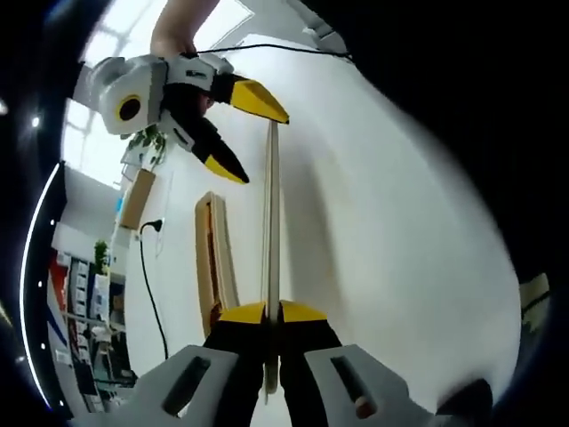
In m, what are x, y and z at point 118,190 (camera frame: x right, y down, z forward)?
(-2.932, -0.450, 2.506)

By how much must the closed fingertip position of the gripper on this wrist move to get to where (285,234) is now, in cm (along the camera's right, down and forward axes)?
(0.9, -3.4, 4.0)

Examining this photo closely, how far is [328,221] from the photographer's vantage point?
0.144m

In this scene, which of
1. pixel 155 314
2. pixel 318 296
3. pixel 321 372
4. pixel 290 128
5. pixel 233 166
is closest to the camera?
pixel 321 372

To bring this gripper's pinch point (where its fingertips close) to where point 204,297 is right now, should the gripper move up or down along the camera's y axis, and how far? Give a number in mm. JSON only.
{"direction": "down", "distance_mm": 41}

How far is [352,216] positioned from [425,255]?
6.2cm

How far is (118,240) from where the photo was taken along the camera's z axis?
2.409m

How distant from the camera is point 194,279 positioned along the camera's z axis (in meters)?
0.232

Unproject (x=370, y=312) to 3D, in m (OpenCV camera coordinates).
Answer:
(0.060, 0.064, 0.100)

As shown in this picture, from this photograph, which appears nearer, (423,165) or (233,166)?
(423,165)

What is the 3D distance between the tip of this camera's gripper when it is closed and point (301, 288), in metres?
0.025

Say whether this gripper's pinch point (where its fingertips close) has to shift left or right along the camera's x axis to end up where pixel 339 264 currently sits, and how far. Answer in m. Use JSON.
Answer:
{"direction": "right", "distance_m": 0.046}

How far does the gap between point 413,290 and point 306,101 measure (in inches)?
9.24

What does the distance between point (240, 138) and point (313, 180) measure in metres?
0.172

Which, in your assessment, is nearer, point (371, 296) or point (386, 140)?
point (371, 296)

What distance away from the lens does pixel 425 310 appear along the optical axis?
0.078 metres

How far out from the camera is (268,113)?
4.48 inches

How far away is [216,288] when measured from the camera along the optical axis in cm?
18.0

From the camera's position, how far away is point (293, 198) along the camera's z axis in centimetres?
17.2

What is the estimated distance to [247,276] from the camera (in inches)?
6.82

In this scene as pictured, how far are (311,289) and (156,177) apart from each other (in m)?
0.767

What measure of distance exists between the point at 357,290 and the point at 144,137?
956mm

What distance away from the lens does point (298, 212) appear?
0.164 metres

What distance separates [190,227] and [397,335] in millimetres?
302

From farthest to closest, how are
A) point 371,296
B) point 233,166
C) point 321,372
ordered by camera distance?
point 233,166, point 371,296, point 321,372

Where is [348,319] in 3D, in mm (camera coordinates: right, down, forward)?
(47, 71, 108)

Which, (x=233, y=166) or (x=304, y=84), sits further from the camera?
(x=304, y=84)
